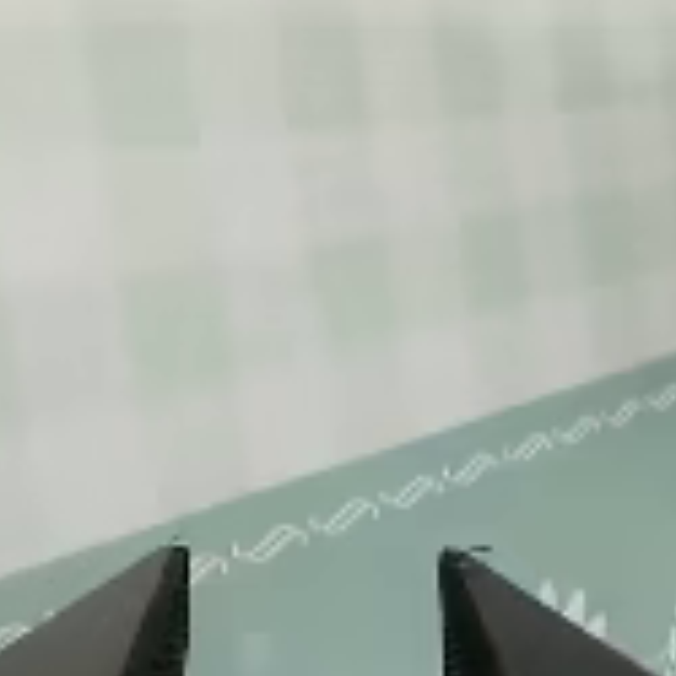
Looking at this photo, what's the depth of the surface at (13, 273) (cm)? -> 36.2 centimetres.
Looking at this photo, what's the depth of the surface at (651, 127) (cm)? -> 56.9 centimetres.
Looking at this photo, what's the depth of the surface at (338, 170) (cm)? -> 44.6 centimetres.
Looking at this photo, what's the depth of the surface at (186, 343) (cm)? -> 40.0 centimetres.
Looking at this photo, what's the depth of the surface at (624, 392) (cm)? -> 54.9 centimetres.
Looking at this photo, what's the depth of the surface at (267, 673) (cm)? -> 41.4 centimetres.
